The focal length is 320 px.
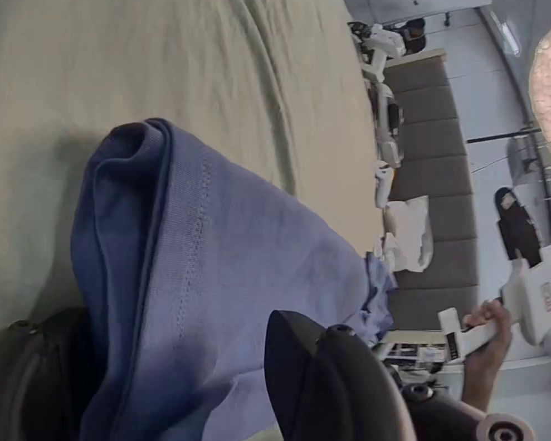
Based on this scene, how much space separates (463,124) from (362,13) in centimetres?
231.0

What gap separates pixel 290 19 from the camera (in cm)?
32.9

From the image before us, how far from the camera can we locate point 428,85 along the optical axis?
3.989ft

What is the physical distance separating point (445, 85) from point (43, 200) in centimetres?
148.1

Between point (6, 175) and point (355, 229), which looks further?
point (355, 229)

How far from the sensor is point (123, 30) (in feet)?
0.356

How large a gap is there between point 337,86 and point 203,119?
1.414 ft

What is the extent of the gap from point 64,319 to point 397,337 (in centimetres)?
116.9

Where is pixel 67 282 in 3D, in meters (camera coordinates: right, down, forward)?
(-0.069, 0.024, 0.091)

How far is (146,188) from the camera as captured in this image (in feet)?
0.336

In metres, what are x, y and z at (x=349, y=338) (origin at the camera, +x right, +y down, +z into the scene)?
(0.023, 0.035, 0.090)

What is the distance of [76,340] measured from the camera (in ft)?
0.270

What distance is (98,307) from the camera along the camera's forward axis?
0.093 meters

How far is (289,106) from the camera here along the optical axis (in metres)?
0.284

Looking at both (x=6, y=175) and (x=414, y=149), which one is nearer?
(x=6, y=175)

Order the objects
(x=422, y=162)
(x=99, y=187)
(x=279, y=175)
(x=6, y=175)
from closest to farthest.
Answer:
(x=6, y=175)
(x=99, y=187)
(x=279, y=175)
(x=422, y=162)

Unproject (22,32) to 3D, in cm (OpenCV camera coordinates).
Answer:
(-8.0, -6.2, 6.7)

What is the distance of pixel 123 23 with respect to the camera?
10.8 centimetres

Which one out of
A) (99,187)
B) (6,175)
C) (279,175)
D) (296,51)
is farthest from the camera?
(296,51)

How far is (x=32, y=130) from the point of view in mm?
75

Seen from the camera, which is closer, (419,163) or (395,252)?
(395,252)

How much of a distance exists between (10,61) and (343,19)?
3.408ft

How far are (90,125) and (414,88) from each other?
1.435 meters
